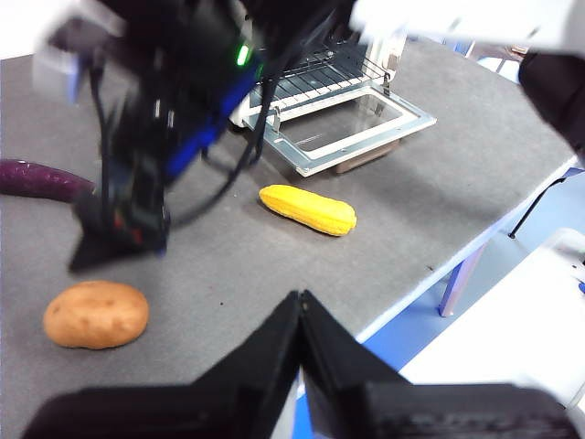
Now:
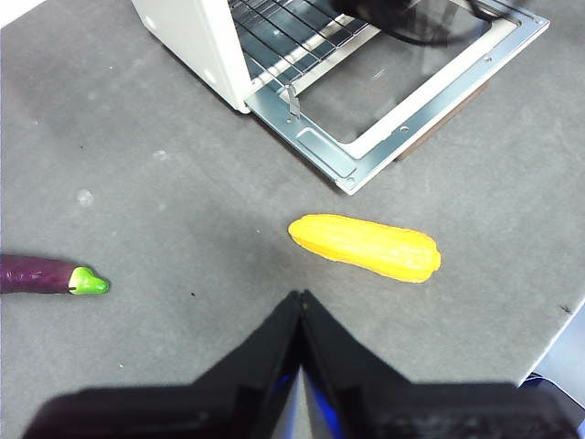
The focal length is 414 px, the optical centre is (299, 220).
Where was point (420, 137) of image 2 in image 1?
[353, 162]
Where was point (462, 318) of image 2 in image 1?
[365, 263]
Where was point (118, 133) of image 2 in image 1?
hidden
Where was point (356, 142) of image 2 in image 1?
[312, 151]
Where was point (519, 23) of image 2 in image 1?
[419, 116]
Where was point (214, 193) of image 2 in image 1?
[207, 169]
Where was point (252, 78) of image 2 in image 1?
[251, 106]
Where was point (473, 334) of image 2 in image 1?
[371, 272]
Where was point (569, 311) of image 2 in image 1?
[432, 269]
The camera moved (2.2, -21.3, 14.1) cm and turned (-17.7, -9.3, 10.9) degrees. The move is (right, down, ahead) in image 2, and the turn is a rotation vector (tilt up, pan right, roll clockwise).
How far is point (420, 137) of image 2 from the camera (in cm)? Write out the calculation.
In image 1: (353, 162)
Lens distortion: small
Without the rotation = (353, 162) rotated by (17.7, 9.3, -10.9) degrees = (406, -1)
Parallax in y = -1 − 137 = -138 px
Pixels from centre = -1 − 220 = -221 px
Depth = (focal length × move down − pixels from centre × move ahead) / parallax = (414 × (-21.3) − (-221) × 14.1) / (-138) = (-8818.2 − (-3116.1)) / (-138) = -5702.1 / (-138) = 41.3 cm
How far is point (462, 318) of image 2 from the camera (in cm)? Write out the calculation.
In image 1: (365, 263)
Lens distortion: small
Without the rotation = (365, 263) rotated by (17.7, 9.3, -10.9) degrees = (434, 112)
Parallax in y = 112 − 318 = -206 px
Pixels from centre = 112 − 220 = -108 px
Depth = (focal length × move down − pixels from centre × move ahead) / parallax = (414 × (-21.3) − (-108) × 14.1) / (-206) = (-8818.2 − (-1522.8)) / (-206) = -7295.4 / (-206) = 35.4 cm
